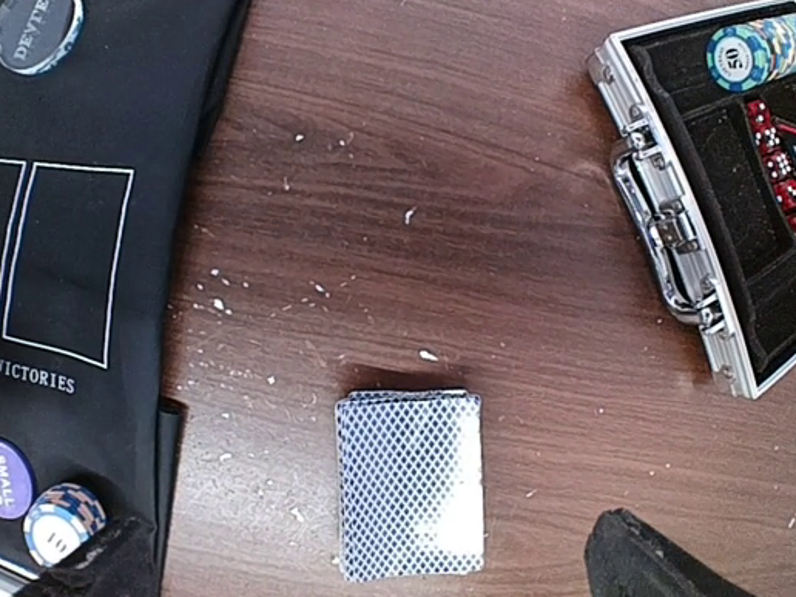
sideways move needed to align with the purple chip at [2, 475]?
20.1 cm to the left
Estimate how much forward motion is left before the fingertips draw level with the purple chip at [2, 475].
10.1 cm
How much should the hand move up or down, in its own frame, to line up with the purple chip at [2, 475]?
10.6 cm down
